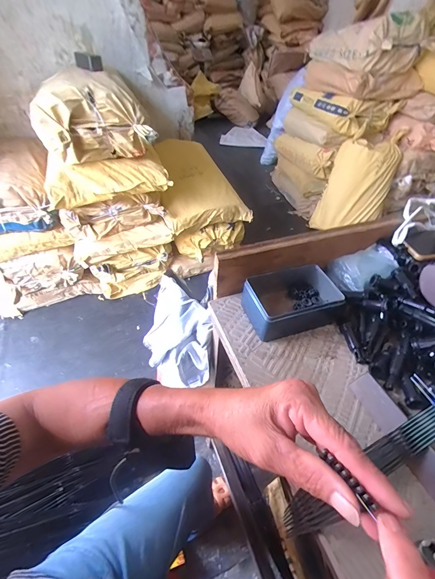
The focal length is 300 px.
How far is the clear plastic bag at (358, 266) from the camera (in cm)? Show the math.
Edge pixels: (335, 284), (390, 251)
True span ≈ 12.6 cm
Span in pixels = √((390 − 335)² + (284 − 251)²) = 64 px
Depth = focal length × true span / span in pixels = 300 × 12.6 / 64 = 59.1 cm
